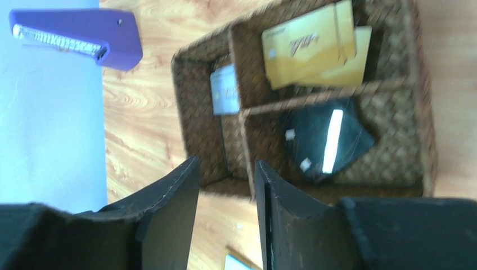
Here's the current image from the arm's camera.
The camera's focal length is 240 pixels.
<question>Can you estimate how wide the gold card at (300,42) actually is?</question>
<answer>Approx. 85 millimetres</answer>
